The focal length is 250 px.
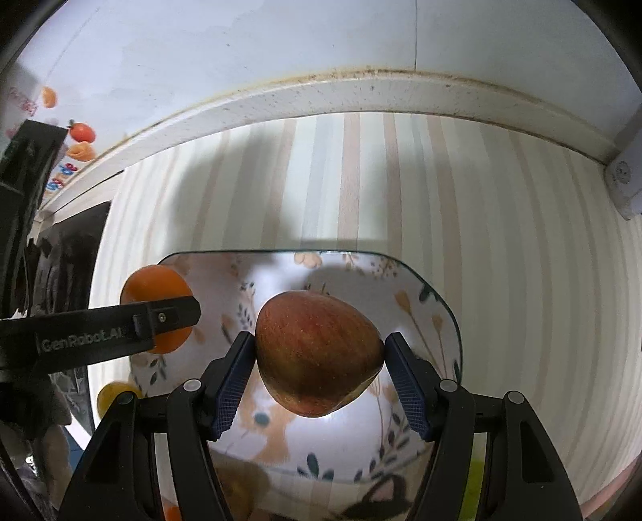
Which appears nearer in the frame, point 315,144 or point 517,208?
point 517,208

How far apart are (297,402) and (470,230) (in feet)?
0.572

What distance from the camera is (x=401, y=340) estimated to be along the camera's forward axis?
0.098 m

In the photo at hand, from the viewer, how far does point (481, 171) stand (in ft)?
0.576

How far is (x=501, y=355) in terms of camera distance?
145 mm

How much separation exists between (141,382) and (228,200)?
0.200 meters

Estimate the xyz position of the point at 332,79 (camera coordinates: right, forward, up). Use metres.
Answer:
(0.013, 0.179, 0.179)

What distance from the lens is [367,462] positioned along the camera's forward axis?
13.2cm

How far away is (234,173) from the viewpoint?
0.754 feet

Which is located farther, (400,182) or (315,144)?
(315,144)

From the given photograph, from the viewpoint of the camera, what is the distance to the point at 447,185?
181 millimetres

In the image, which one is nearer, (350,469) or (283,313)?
(283,313)

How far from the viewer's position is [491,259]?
0.161 m

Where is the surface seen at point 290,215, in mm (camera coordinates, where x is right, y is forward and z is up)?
(-24, 205, 48)

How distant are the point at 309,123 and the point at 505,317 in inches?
9.98

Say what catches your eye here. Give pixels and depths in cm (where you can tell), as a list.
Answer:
- white ledge (361,96): 19.5 cm
- yellow fruit (114,395)
- apple (319,353): 9.0 cm

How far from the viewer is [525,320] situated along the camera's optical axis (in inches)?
5.70

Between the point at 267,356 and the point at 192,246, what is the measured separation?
0.174m
